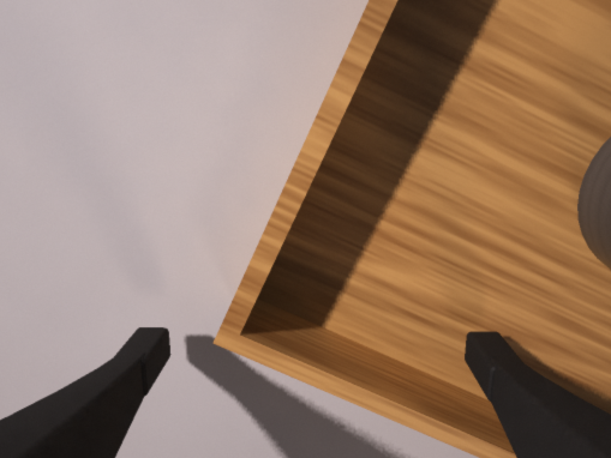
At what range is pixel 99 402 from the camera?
0.095 meters

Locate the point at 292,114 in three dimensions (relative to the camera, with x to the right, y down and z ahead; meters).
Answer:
(-0.003, -0.030, 0.132)

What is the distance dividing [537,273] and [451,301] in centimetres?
2.4

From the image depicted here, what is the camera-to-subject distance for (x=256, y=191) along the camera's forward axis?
138 millimetres

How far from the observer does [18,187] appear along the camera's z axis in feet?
0.465

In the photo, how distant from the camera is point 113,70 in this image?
0.131m

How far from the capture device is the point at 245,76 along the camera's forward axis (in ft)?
0.426

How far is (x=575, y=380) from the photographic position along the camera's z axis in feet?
0.479

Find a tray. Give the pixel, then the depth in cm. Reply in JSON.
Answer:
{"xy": [474, 198], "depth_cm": 13.3}

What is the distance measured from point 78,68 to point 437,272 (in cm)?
11.1

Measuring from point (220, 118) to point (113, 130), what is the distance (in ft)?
0.097

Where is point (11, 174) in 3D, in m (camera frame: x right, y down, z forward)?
(-0.083, -0.015, 0.141)

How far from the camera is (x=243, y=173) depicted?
0.137 m

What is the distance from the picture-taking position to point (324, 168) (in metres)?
0.132
